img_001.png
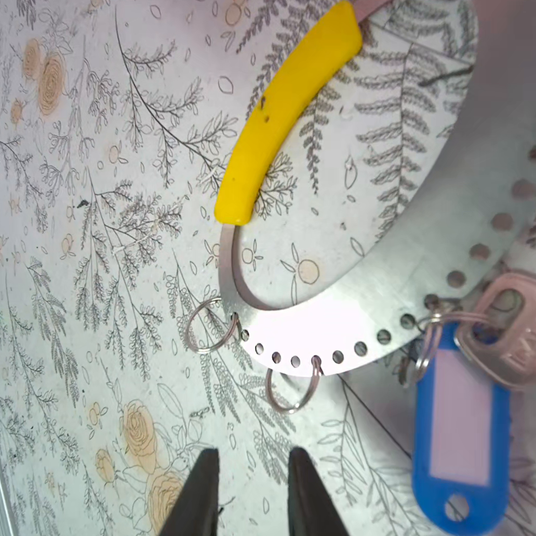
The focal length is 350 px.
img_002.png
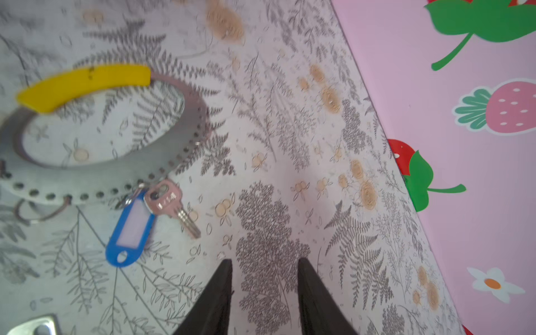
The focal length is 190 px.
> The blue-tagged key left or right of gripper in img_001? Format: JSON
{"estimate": "right"}
